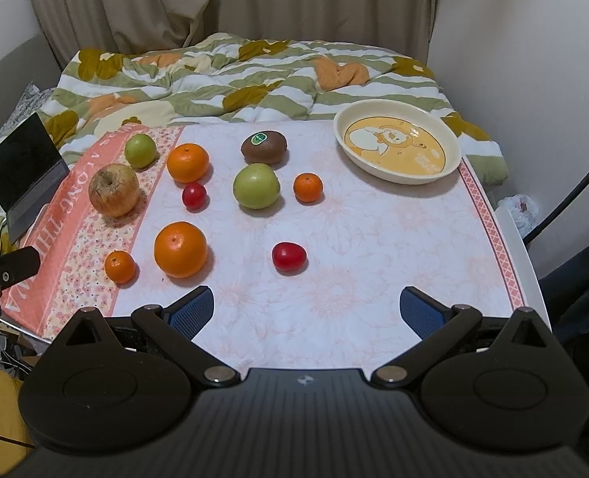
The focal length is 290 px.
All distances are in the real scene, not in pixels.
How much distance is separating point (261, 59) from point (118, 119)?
622mm

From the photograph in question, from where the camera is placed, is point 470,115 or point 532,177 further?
point 470,115

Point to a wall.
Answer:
[536, 57]

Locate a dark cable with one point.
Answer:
(567, 202)

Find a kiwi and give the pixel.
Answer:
[264, 148]

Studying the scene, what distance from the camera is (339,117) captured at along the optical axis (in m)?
0.410

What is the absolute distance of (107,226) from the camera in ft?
1.119

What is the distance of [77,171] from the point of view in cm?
38.9

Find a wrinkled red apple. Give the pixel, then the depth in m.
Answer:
[113, 190], 0.308 m

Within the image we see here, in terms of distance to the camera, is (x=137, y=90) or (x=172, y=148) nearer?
(x=172, y=148)

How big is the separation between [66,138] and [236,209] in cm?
93.3

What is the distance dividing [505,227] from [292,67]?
0.939 metres

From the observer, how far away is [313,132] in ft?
1.441

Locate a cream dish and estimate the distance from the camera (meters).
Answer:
(449, 136), 0.399 meters

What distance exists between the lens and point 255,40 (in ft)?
3.783

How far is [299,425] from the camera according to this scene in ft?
0.147

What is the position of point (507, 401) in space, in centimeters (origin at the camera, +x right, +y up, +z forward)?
(4.2, -3.4, 4.0)

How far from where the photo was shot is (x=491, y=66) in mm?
727

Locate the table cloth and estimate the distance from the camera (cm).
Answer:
(379, 253), 31.6 cm

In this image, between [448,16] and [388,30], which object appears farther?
[388,30]

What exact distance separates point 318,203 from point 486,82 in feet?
3.099

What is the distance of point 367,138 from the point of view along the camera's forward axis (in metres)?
0.423

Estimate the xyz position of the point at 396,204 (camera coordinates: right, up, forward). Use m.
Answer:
(0.129, 0.043, 0.356)
